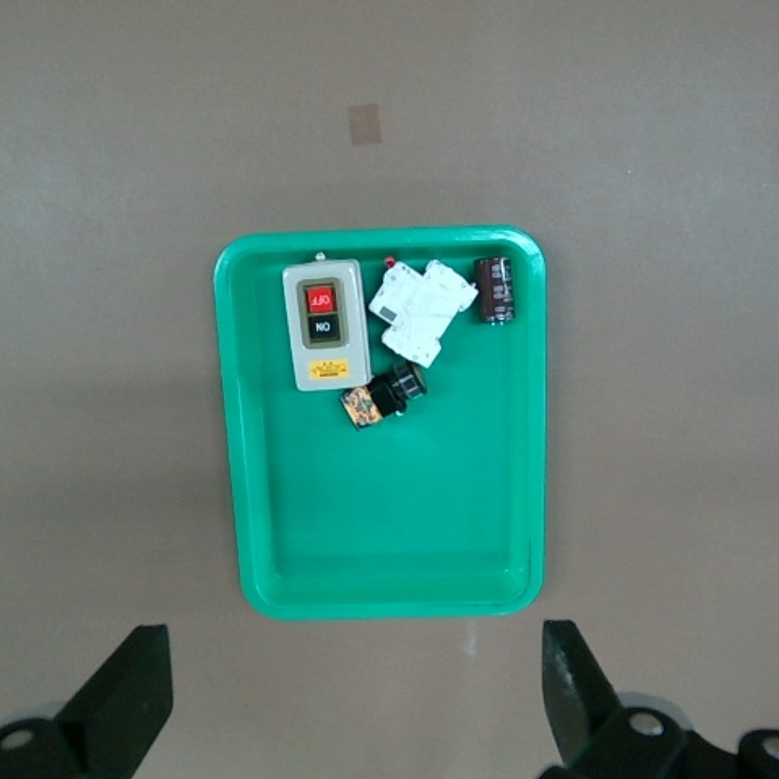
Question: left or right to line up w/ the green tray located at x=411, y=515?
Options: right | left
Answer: right

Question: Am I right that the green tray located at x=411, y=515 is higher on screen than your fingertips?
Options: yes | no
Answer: yes

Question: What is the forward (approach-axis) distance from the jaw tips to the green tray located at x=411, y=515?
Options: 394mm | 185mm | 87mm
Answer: 394mm

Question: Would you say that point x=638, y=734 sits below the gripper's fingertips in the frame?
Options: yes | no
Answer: yes

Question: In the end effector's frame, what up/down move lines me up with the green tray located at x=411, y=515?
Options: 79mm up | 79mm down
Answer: 79mm down

